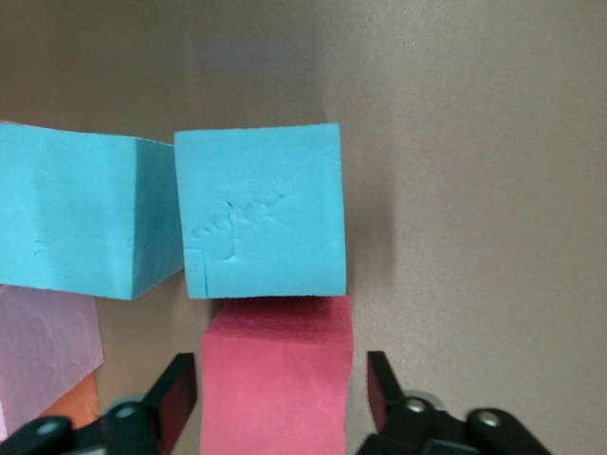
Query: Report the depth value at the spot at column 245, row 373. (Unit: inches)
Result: 5.5
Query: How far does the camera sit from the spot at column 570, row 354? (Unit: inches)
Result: 7.5
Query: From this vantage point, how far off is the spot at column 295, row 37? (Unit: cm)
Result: 17.8
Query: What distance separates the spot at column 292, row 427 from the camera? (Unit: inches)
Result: 5.5
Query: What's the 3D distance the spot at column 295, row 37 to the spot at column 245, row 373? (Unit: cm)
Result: 15.4
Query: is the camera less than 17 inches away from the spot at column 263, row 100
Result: yes
